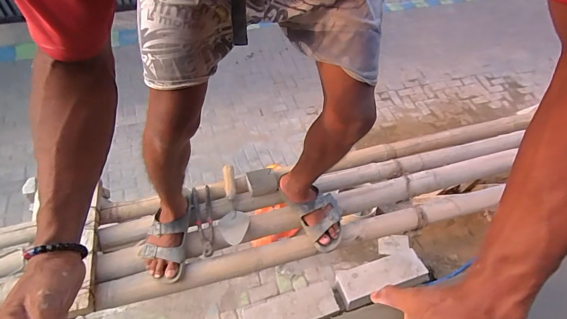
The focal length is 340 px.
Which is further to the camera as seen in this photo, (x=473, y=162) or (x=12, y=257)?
(x=473, y=162)

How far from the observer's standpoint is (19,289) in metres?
0.32

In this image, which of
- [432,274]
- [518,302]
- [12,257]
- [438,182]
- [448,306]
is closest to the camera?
[518,302]

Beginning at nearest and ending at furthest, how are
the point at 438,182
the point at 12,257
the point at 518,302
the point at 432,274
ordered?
the point at 518,302 → the point at 12,257 → the point at 438,182 → the point at 432,274

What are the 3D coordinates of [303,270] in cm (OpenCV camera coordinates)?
(13.6, 74.4, 225.3)

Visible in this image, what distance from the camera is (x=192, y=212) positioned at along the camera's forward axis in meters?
0.93

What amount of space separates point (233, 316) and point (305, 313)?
44.4cm

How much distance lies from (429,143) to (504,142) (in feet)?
0.86

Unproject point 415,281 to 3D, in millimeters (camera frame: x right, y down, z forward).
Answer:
(795, 736, 2032)

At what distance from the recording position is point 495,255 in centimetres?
29.8

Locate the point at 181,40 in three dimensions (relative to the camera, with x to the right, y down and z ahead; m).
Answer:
(-0.155, -0.181, 0.512)

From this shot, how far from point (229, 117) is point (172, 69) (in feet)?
7.71

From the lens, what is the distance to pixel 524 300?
0.29 metres

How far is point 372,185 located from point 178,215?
557mm

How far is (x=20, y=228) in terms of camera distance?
0.91 meters

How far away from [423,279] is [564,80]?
2.07 metres

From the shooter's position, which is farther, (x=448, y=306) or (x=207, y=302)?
(x=207, y=302)

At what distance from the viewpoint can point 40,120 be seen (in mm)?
366

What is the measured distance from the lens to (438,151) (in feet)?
3.63

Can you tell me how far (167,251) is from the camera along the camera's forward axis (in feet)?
2.80

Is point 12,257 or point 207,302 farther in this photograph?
point 207,302

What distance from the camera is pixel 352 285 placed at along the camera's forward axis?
208.2 cm

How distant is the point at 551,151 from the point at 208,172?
247.9 cm
